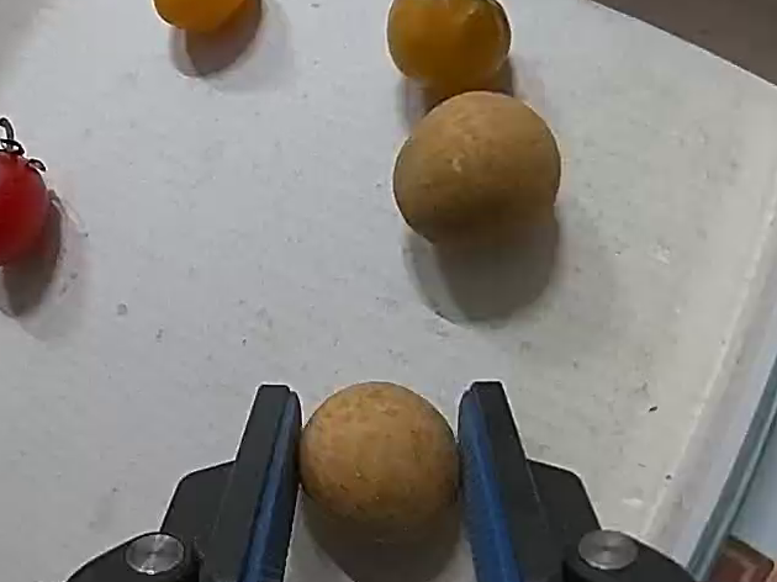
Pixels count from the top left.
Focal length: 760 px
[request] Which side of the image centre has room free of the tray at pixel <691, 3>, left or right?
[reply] left
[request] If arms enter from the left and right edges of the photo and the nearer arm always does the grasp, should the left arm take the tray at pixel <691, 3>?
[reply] no
